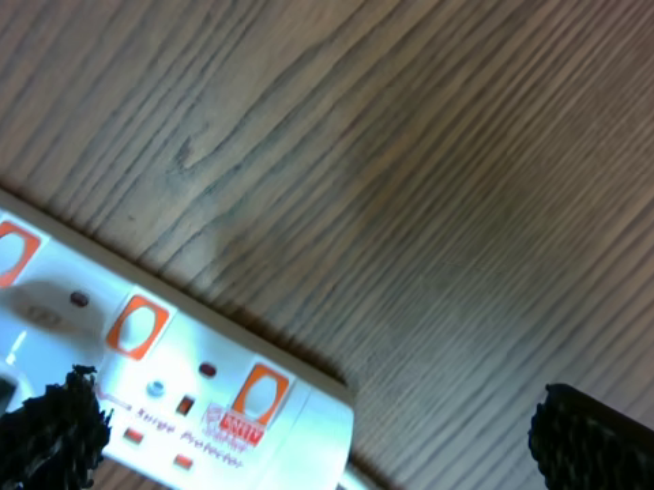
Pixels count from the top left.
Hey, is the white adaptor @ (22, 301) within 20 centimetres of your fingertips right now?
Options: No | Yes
Yes

